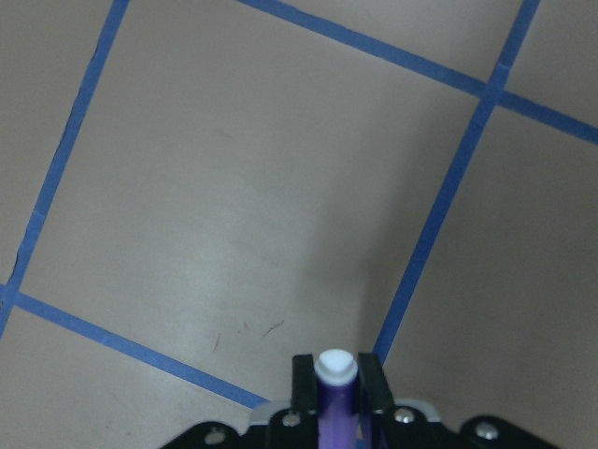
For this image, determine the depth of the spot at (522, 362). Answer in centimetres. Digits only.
27.5

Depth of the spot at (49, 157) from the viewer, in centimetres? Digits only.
28.5

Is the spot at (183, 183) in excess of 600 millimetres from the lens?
no

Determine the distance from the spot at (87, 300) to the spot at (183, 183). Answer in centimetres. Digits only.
10.1

